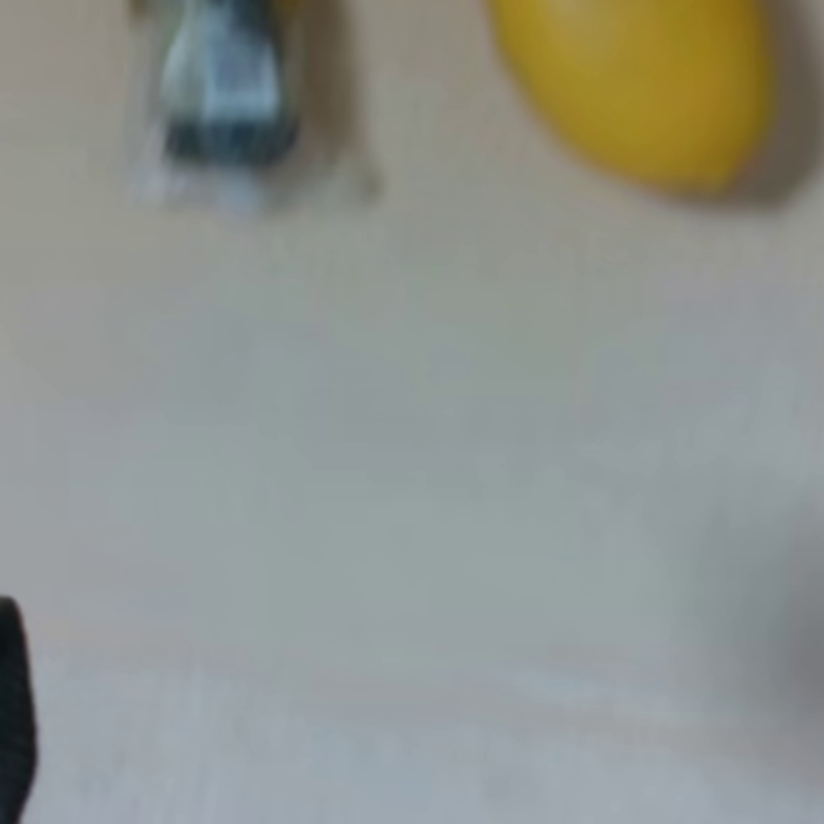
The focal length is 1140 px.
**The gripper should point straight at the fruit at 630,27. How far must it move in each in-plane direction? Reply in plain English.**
Centering the claw on the fruit at 630,27 means moving it 45 mm to the right and 48 mm up.

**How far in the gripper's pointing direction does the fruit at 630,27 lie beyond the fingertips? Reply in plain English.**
To be level with the fruit at 630,27, the gripper must still advance 159 mm.

